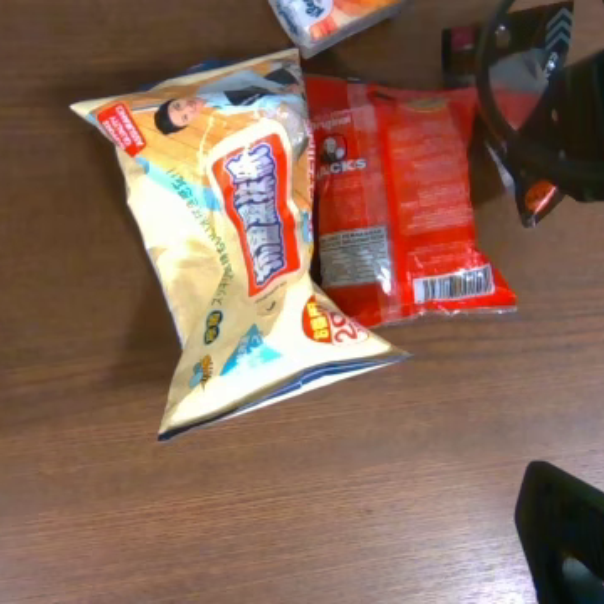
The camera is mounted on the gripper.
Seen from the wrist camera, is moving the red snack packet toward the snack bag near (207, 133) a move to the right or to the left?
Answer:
Left.
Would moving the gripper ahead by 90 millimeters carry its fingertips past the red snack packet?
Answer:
Nope.
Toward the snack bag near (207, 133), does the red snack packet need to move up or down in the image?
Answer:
Up.
